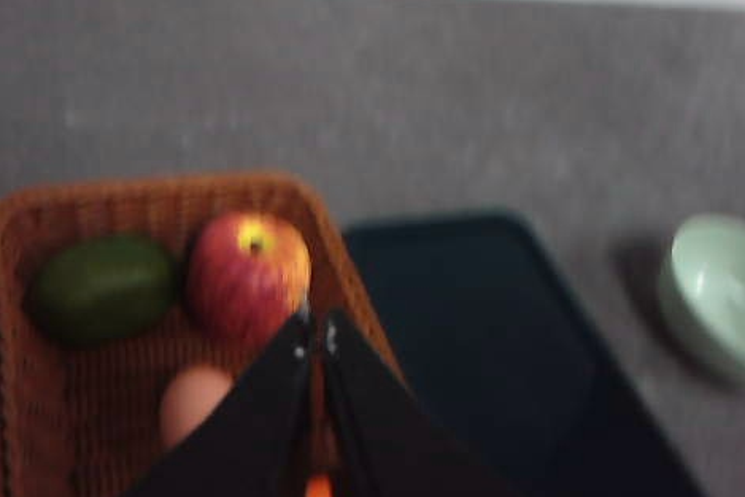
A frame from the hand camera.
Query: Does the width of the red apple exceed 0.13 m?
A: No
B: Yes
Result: A
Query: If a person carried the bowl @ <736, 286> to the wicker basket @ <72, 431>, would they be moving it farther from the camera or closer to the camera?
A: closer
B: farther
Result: A
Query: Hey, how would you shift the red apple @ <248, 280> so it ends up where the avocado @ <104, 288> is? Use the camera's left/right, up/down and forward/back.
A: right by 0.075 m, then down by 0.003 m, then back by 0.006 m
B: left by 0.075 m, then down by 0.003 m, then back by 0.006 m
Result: B
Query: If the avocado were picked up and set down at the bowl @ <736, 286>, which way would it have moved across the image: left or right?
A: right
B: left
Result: A
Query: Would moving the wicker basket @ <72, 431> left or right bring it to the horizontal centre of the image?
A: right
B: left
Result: A
